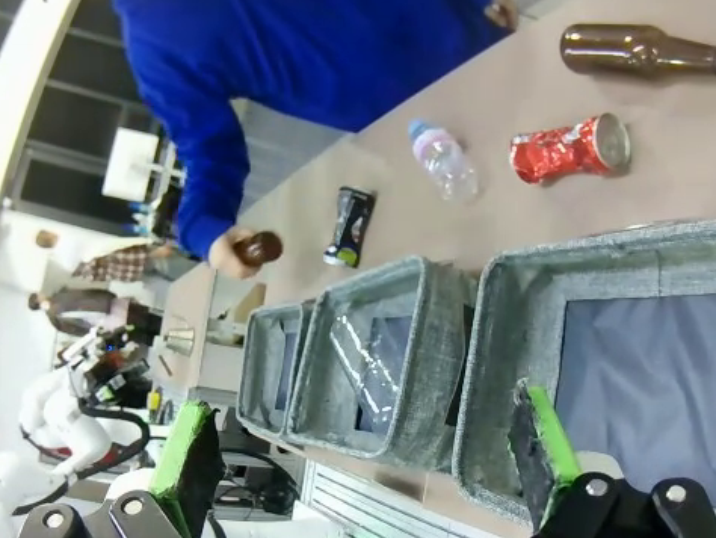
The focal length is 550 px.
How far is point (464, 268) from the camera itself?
655mm

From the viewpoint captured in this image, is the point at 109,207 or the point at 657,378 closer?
the point at 657,378

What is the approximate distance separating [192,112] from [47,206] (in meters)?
5.02

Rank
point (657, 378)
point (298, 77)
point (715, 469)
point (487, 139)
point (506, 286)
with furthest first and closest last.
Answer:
point (298, 77)
point (487, 139)
point (506, 286)
point (657, 378)
point (715, 469)

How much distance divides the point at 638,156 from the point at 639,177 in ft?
0.07

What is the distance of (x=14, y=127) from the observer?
183.60 inches

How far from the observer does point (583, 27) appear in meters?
0.48

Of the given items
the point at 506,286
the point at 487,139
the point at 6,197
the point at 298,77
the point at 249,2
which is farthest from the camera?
the point at 6,197

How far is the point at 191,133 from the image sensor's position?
934mm

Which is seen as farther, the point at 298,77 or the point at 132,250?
the point at 132,250

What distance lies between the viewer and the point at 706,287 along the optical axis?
366 mm

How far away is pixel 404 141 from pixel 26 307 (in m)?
5.30

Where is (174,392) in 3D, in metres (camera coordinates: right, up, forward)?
(-0.859, -0.575, 2.446)

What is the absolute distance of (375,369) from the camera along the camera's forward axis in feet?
2.51

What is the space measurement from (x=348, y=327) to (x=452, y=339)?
0.923 feet

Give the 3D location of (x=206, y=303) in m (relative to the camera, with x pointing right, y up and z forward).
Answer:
(-0.682, -0.152, 2.415)

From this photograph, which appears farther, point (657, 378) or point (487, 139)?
point (487, 139)

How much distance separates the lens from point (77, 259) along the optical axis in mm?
5120

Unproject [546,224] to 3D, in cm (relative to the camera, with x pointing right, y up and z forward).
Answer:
(19.5, 4.7, 55.1)

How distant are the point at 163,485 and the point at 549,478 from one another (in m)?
0.09

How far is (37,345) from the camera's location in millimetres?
4892

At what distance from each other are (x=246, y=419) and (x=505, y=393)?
645 mm

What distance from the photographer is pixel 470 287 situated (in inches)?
23.38
